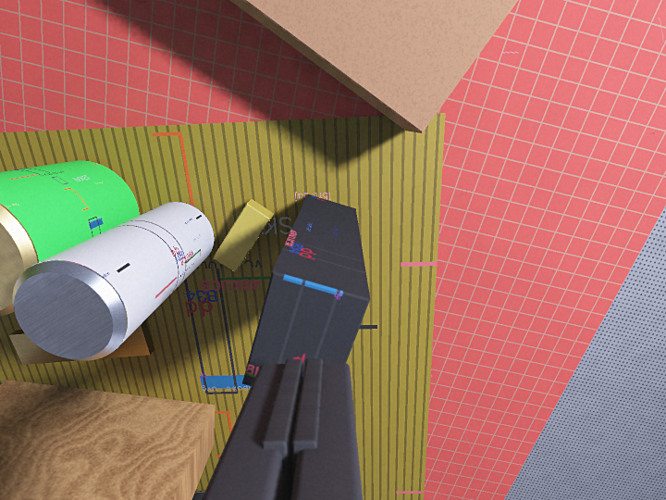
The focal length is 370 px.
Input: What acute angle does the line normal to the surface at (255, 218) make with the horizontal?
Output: 90 deg.
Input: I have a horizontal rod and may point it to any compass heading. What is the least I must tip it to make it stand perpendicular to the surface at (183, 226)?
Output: 0 deg.
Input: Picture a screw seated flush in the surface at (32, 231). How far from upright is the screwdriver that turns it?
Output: 89 deg.
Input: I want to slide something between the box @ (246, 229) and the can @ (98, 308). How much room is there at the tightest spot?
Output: 0.5 cm.
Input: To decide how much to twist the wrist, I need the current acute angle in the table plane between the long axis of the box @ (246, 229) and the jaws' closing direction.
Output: 54 deg.
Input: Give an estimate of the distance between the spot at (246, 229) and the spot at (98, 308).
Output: 12.3 cm.
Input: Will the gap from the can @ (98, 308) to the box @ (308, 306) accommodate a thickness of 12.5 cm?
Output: No.
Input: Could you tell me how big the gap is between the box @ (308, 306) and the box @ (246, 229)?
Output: 2.1 cm.
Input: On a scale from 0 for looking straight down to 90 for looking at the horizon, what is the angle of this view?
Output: 19 deg.
